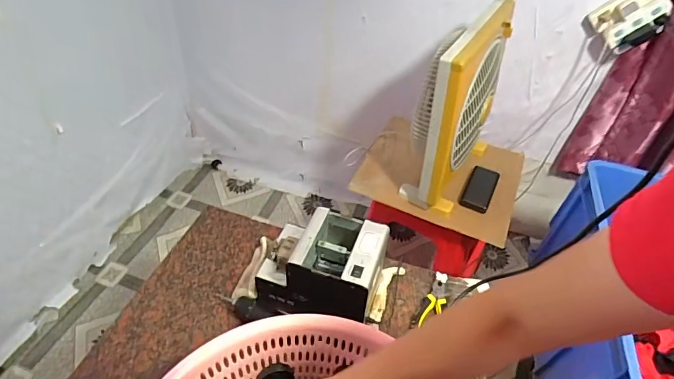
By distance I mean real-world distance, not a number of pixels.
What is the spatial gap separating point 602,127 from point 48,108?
5.293 ft

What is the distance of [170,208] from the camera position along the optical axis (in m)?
1.621

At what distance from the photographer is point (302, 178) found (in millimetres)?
1737

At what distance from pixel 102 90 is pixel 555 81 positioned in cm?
137.2

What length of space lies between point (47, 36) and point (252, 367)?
103.0 centimetres

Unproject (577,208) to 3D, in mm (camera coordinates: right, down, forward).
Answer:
(550, 44, 943)

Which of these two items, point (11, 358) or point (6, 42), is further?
point (11, 358)

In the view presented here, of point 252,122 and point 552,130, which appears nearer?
point 552,130

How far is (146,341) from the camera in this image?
2.111 feet

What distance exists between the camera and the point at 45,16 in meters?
1.020

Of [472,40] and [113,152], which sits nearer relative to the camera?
[472,40]

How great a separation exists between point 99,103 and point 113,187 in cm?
33.6

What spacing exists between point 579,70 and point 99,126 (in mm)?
1474

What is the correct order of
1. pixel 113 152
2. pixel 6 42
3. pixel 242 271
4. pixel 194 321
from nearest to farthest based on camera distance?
1. pixel 194 321
2. pixel 242 271
3. pixel 6 42
4. pixel 113 152

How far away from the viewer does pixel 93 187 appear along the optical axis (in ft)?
4.523

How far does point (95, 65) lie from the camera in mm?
1176

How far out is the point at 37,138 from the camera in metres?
1.153

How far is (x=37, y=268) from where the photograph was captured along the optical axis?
47.96 inches

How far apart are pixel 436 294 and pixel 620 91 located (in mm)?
912

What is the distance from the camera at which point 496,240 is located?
1049 mm

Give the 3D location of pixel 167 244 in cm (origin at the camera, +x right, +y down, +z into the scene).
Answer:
(-64.6, 20.9, 157.5)

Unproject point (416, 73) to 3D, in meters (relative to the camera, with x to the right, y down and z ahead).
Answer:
(0.286, -0.421, 1.494)

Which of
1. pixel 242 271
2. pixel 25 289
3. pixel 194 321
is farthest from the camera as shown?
pixel 25 289
